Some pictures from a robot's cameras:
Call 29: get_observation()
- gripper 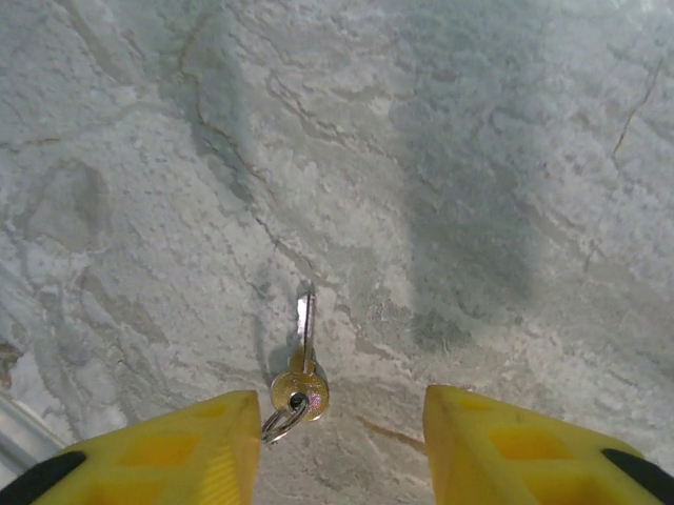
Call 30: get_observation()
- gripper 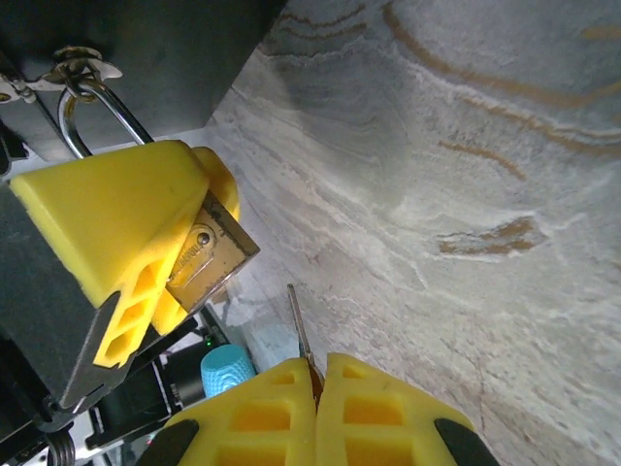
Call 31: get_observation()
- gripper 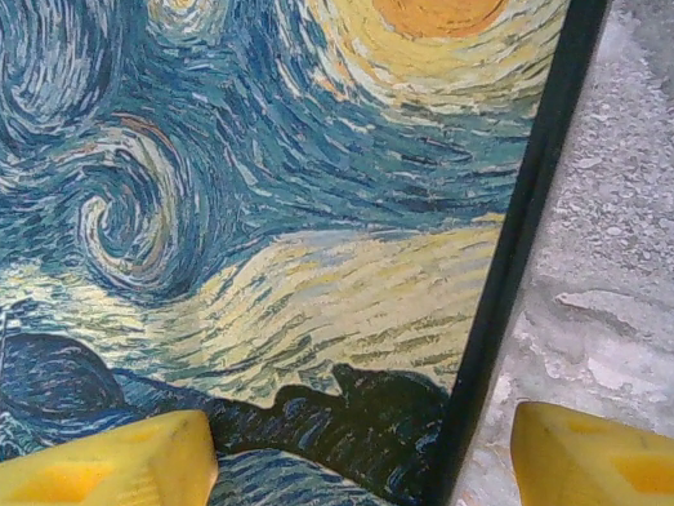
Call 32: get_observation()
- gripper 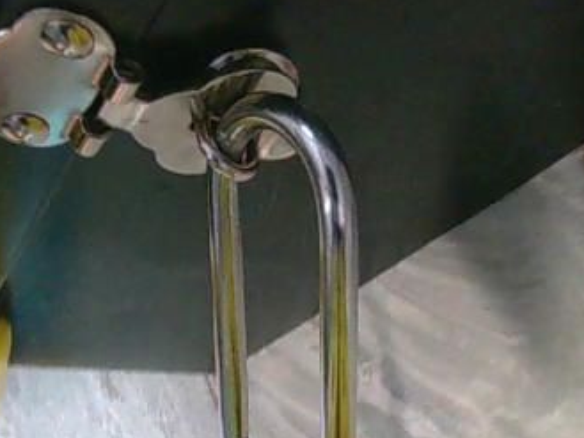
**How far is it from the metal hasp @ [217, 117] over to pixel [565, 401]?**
approx 6.8 cm

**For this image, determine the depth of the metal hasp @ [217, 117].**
Its depth is about 8.6 cm.

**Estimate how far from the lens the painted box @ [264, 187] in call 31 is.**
Estimated at 9.8 cm.

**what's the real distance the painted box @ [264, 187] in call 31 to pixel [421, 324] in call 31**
They're about 4.0 cm apart.

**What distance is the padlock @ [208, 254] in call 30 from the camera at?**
The padlock @ [208, 254] in call 30 sits about 9.3 cm away.

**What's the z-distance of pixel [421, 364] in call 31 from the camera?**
Roughly 9.4 cm.

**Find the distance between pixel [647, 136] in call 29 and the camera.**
Roughly 8.7 cm from the viewpoint.

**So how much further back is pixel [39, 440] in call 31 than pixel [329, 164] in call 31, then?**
2.1 cm behind.

